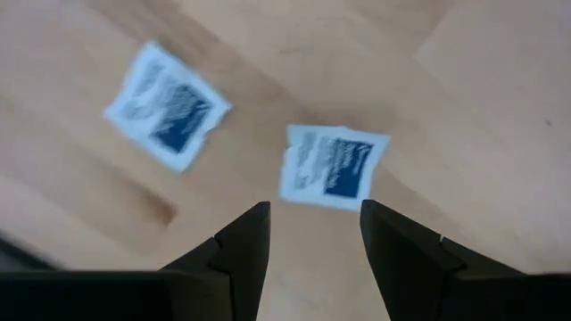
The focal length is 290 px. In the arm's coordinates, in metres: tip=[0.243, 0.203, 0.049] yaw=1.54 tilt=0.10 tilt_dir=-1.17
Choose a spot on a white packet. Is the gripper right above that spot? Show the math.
White packet: pixel (169, 107)
Where the gripper would land: (314, 162)
Offset right in the picture ≈ -0.074 m
Offset up in the picture ≈ 0.029 m
Picture right, in the arm's axes = (cos(yaw), sin(yaw)) = (cos(1.54), sin(1.54)) = (0.031, 1.000)
Picture up, in the arm's axes = (-sin(yaw), cos(yaw)) = (-1.000, 0.031)
Move = offset right × picture right + offset up × picture up = -0.074 × (0.031, 1.000) + 0.029 × (-1.000, 0.031) = (-0.031, -0.073) m
Goal = tip + move = (0.243, 0.203) + (-0.031, -0.073) = (0.212, 0.130) m
Length of the move = √((-0.031)² + (-0.073)²) = 0.079 m
Lined up (within 0.02 m)? 0.079 ≥ 0.02, so no
